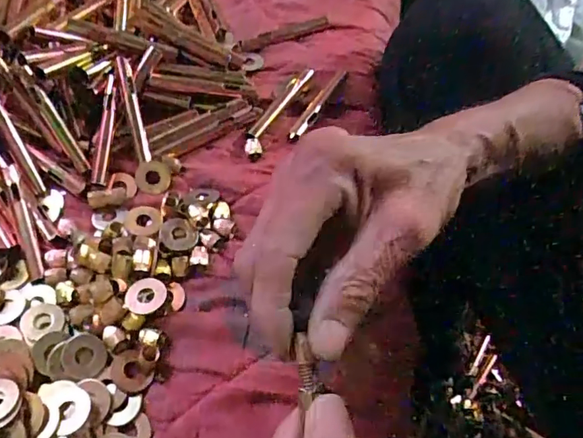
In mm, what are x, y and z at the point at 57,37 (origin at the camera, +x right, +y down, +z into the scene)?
(-183, -142, 371)

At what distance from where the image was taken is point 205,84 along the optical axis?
0.38 meters

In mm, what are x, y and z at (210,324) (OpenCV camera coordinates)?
(-48, 62, 292)

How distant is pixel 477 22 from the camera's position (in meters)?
0.81

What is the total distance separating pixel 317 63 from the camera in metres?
0.43

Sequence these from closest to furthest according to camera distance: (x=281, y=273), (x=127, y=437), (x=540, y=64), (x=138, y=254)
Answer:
(x=281, y=273)
(x=127, y=437)
(x=138, y=254)
(x=540, y=64)

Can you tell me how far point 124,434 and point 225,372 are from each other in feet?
0.21

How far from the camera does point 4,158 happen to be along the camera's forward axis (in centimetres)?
32.9

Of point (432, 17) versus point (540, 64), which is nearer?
point (432, 17)

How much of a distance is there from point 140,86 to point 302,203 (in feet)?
0.73

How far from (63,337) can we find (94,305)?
0.081 ft

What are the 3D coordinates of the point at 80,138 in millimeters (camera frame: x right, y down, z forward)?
(-156, -60, 353)

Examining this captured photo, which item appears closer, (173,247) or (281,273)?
(281,273)

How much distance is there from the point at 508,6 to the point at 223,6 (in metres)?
0.52

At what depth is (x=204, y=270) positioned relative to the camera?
0.31m

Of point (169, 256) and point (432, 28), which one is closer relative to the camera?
point (169, 256)

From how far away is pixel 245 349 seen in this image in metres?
0.28

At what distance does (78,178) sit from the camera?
0.33 m

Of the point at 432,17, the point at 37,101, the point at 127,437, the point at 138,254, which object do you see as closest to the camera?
the point at 127,437

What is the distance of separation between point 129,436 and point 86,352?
0.168 ft

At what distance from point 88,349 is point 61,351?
15 mm

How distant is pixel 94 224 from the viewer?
327 mm

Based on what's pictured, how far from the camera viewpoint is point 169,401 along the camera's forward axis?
27.0 centimetres
